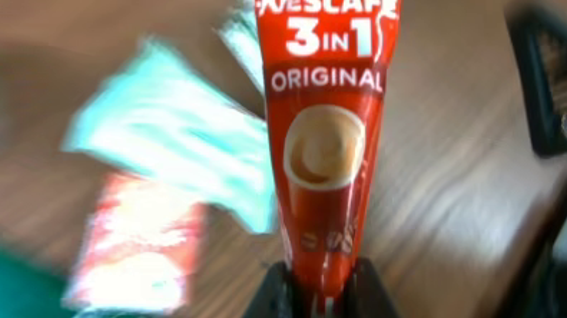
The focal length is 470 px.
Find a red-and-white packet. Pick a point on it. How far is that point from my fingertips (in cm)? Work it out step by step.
Where the fingertips would meet: at (321, 285), depth ≈ 9.5 cm
Red-and-white packet: at (138, 261), depth ≈ 27.7 cm
Ahead = object depth - fingertip depth = 27.7 - 9.5 = 18.2 cm
Right of the fingertips ≈ -11.1 cm
Down from the fingertips ≈ 5.0 cm
Distance = sqrt(ahead^2 + right^2 + down^2) = sqrt(18.2^2 + (-11.1)^2 + 5.0^2) = 21.9 cm
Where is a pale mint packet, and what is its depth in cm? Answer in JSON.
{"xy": [159, 125], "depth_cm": 29.3}
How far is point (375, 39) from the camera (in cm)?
9.6
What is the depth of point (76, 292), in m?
0.256
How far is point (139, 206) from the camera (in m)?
0.285
